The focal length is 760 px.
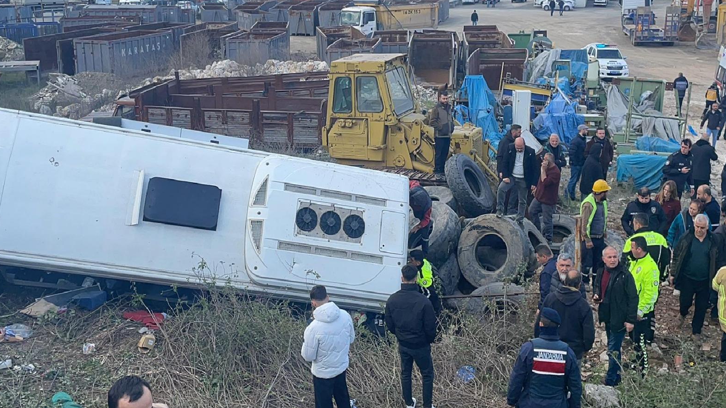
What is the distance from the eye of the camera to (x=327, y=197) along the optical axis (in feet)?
26.8

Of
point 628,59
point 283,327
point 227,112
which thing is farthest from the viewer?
point 628,59

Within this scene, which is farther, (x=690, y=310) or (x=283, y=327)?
(x=690, y=310)

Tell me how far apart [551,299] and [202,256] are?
3.68 meters

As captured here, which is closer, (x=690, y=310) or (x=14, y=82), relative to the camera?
(x=690, y=310)

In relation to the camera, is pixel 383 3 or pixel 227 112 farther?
pixel 383 3

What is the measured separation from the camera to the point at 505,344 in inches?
293

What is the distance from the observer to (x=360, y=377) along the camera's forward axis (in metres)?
6.78

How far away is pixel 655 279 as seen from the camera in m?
7.05

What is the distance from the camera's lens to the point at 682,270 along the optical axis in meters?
8.11

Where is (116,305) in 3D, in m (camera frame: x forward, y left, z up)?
(8.03, 2.63, -1.08)

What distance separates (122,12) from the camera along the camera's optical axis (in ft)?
122

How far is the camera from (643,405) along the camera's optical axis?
6.06 meters

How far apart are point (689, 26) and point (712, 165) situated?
886 inches

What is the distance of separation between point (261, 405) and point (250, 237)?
2.08m

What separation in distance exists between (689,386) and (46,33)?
102 feet

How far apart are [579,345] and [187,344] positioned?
3562 millimetres

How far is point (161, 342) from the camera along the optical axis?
24.0ft

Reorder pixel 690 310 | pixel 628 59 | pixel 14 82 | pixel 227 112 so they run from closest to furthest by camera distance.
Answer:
pixel 690 310, pixel 227 112, pixel 14 82, pixel 628 59

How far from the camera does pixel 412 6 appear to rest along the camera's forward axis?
40.4 m

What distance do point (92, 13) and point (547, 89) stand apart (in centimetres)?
2627

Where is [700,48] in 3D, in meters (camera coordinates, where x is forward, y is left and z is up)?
(34.58, -15.32, 7.05)

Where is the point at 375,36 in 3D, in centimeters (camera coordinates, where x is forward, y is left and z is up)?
(2727, -44, 603)
